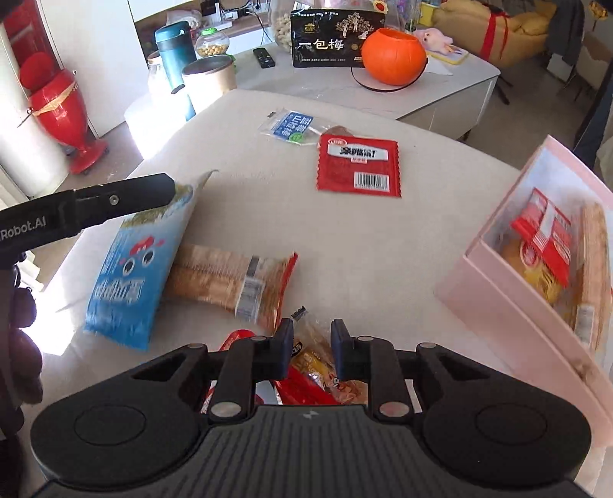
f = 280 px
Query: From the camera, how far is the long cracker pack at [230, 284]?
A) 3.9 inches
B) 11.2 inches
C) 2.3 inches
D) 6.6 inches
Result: D
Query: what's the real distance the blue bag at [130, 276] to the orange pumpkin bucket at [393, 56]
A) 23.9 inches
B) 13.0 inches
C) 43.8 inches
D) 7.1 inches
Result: A
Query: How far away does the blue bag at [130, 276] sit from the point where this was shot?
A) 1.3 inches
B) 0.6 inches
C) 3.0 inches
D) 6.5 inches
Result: D
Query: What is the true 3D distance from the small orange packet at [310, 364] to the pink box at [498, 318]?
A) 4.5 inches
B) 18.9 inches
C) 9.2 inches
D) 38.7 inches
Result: A
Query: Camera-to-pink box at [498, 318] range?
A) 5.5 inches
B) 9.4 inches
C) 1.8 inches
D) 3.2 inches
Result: A
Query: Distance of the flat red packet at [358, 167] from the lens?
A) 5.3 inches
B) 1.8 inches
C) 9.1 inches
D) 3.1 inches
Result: C
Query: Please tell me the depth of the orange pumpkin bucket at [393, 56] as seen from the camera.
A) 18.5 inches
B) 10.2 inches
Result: A
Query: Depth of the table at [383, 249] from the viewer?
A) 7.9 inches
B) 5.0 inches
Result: A
